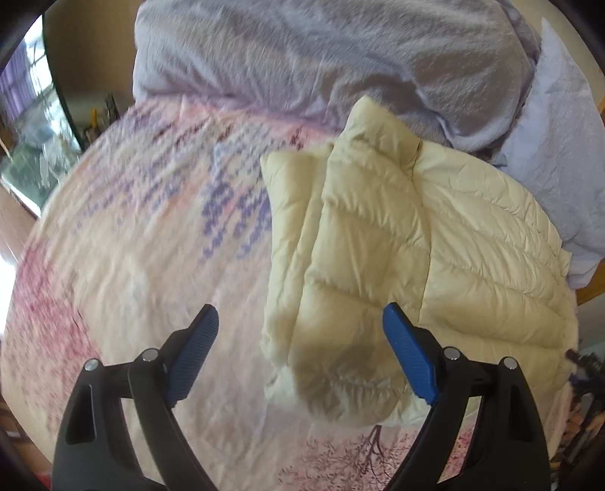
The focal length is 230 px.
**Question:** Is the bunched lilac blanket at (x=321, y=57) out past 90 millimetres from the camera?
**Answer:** yes

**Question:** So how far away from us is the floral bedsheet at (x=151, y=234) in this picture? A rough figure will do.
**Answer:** 167 millimetres

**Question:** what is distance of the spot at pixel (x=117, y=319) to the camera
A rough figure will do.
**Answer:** 132 millimetres

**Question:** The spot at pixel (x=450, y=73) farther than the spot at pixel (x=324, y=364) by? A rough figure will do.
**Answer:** 48 millimetres

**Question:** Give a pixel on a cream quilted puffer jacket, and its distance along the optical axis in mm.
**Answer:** (x=397, y=246), 148 millimetres

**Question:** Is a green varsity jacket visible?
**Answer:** no

